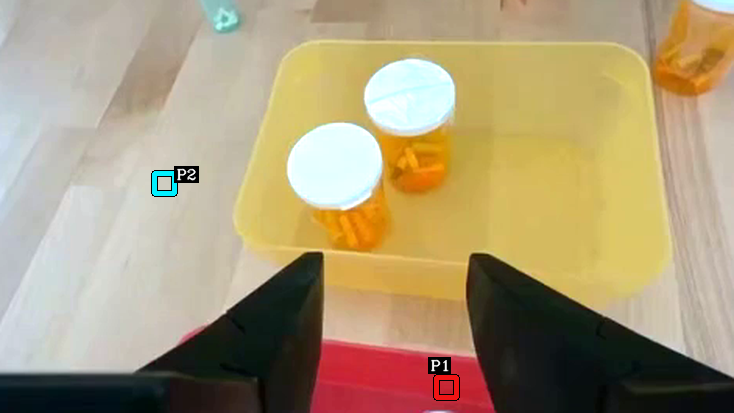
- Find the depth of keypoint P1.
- 0.233 m
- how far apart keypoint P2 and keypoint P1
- 0.223 m
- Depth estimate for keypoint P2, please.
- 0.335 m
